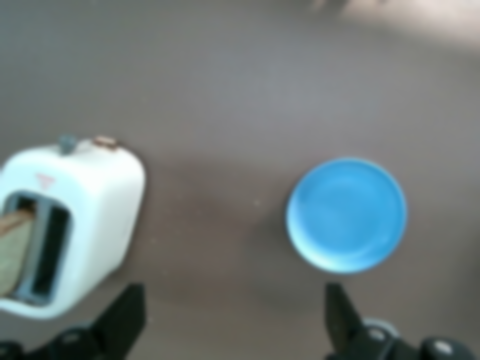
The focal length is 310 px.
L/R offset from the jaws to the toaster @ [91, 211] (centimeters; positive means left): 19.3
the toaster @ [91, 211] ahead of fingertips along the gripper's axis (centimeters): 21.2
